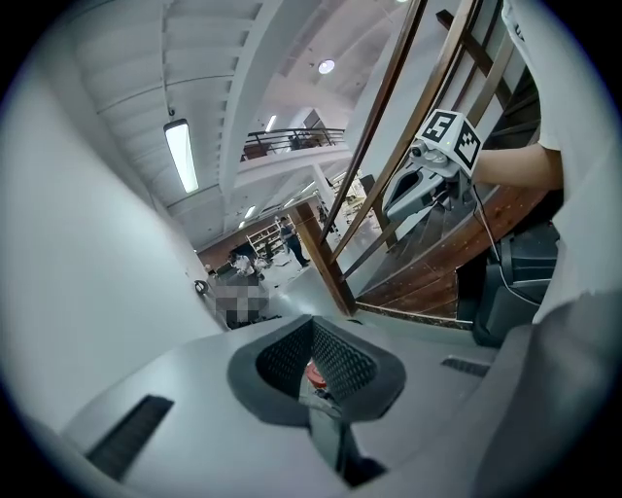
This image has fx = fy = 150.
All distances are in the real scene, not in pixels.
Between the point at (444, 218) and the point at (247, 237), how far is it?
roughly 578.5 centimetres
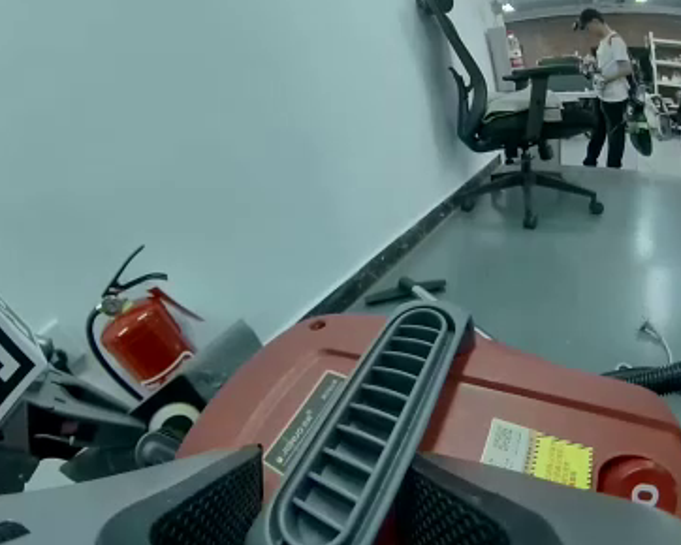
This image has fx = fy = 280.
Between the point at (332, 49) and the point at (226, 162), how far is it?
roughly 51.1 centimetres
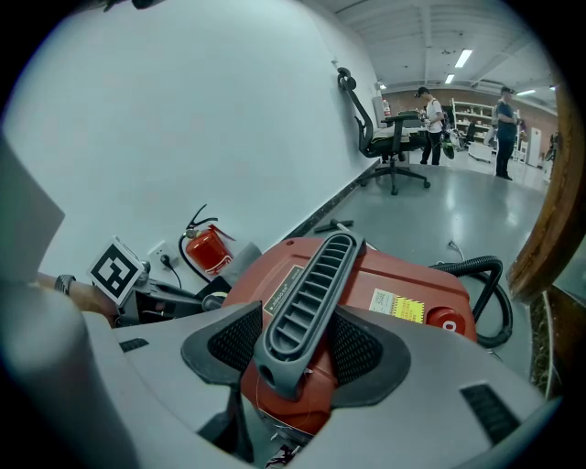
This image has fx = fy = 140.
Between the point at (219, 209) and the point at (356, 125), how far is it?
roughly 154.9 centimetres
